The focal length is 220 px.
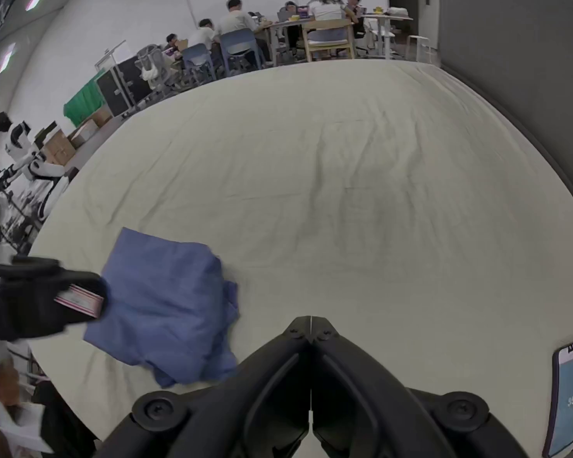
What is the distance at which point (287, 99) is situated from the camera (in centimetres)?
60.2

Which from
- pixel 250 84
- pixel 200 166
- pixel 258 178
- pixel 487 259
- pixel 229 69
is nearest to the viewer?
pixel 487 259

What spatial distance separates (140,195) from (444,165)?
0.649 meters

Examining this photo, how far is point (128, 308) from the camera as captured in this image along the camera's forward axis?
0.198 m

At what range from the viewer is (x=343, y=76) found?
676 millimetres

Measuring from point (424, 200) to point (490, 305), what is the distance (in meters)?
0.176

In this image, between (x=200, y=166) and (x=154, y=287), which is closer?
(x=154, y=287)

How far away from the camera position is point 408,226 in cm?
26.3

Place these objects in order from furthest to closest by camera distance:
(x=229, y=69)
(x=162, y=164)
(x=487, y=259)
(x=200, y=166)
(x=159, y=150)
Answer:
(x=229, y=69) > (x=159, y=150) > (x=162, y=164) > (x=200, y=166) > (x=487, y=259)

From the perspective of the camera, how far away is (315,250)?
27.5cm

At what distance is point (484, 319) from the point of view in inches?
6.49

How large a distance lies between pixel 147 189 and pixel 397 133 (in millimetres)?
585

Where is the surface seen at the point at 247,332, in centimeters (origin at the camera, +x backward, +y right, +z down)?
(-23.0, -4.6, 11.6)

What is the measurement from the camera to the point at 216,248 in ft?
1.020

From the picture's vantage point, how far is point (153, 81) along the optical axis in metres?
2.644

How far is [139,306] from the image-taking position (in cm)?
20.1

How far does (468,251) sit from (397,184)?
0.486ft

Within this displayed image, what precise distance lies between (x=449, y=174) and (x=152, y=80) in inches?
161.58

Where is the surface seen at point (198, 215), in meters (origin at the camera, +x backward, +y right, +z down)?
(-0.364, -0.151, -0.022)

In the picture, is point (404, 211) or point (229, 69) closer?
point (404, 211)

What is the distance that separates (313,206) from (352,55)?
2.746 m

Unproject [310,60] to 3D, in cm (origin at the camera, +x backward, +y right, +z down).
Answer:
(-213.9, 23.8, -201.6)

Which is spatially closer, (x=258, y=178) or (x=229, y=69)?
(x=258, y=178)
